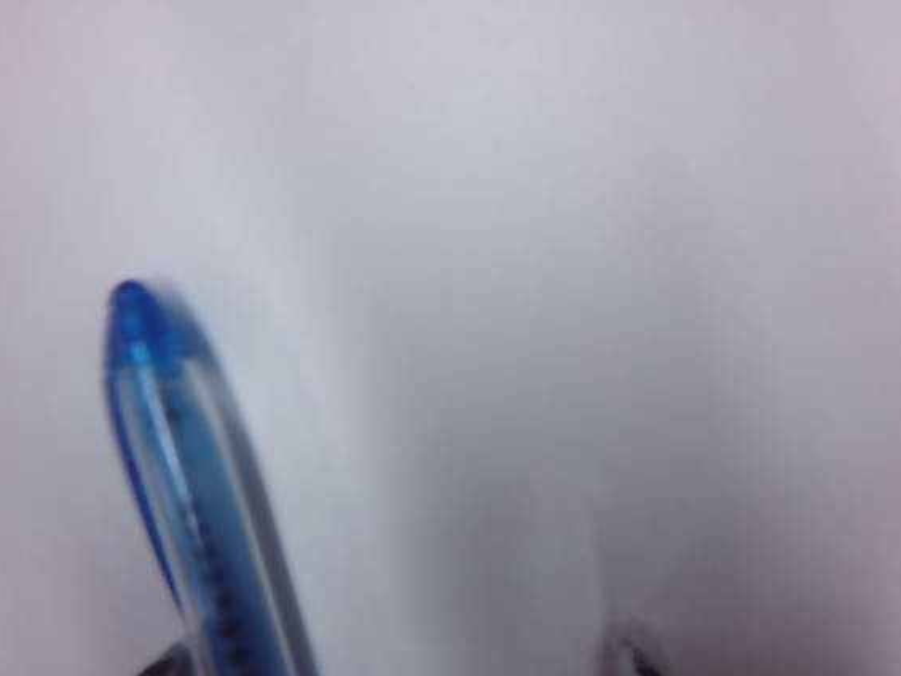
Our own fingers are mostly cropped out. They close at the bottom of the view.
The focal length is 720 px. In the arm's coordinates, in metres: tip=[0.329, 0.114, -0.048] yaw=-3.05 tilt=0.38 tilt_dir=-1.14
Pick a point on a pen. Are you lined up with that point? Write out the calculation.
Pen: pixel (206, 525)
Spot straight below the gripper: (397, 655)
Error right in the picture ≈ -0.024 m
Error up in the picture ≈ 0.018 m
Picture right, in the arm's axes = (cos(yaw), sin(yaw)) = (cos(-3.05), sin(-3.05)) = (-0.996, -0.091)
Picture up, in the arm's axes = (-sin(yaw), cos(yaw)) = (0.091, -0.996)
Move = error right × picture right + error up × picture up = -0.024 × (-0.996, -0.091) + 0.018 × (0.091, -0.996) = (0.026, -0.016) m
Target = tip + move = (0.329, 0.114) + (0.026, -0.016) = (0.355, 0.098) m
Length of the move = √(0.026² + (-0.016)²) = 0.031 m
Lined up (within 0.02 m)? 0.031 ≥ 0.02, so no
